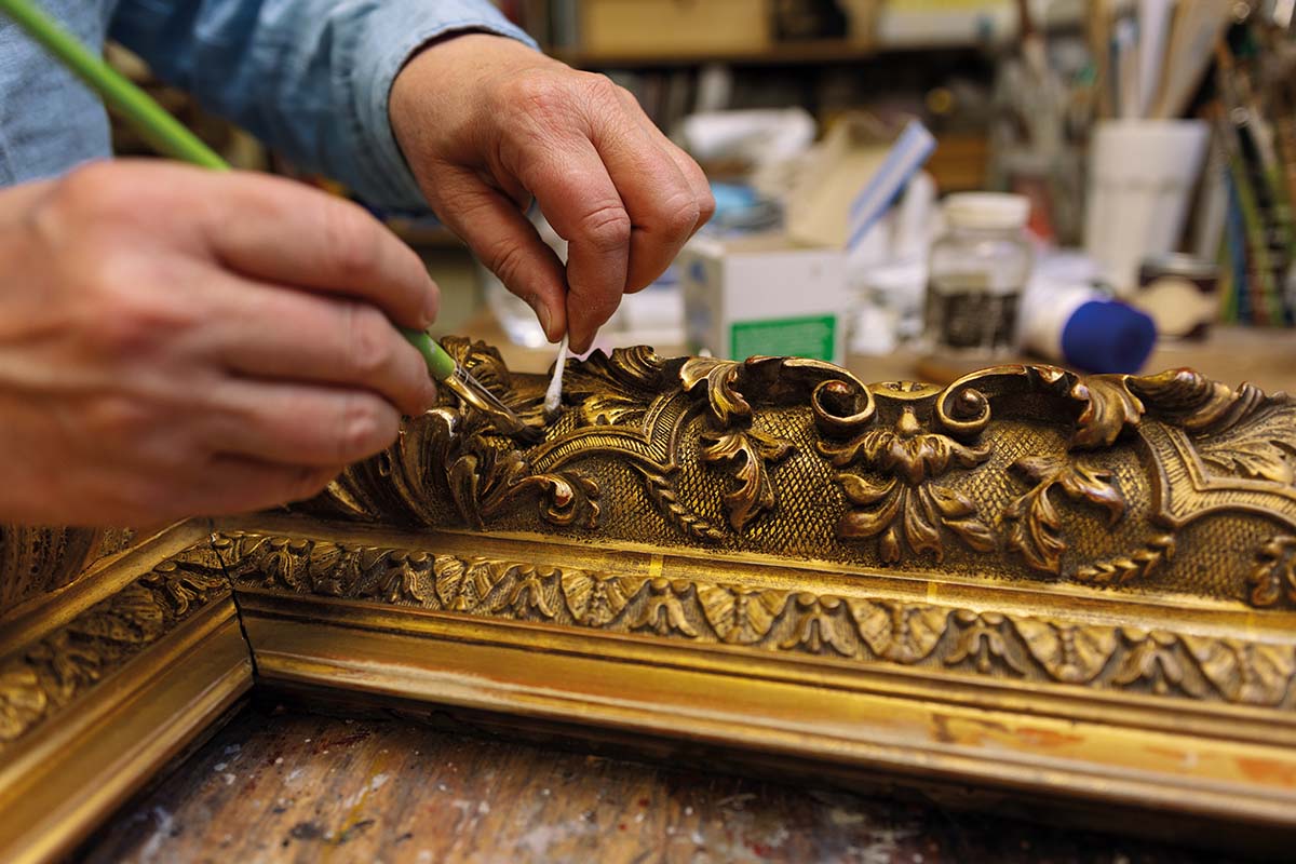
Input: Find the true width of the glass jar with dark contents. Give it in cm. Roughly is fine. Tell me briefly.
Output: The glass jar with dark contents: about 6 cm.
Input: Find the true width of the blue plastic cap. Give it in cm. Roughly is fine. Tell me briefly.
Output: The blue plastic cap: about 5 cm.
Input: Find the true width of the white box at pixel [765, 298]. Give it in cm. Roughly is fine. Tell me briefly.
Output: The white box at pixel [765, 298]: about 10 cm.
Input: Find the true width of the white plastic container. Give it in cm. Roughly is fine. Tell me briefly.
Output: The white plastic container: about 8 cm.
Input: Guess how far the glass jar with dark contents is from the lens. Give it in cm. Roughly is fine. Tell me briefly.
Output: Looks like 66 cm.
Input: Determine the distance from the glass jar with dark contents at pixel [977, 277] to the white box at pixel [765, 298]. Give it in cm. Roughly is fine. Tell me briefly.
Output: ~15 cm
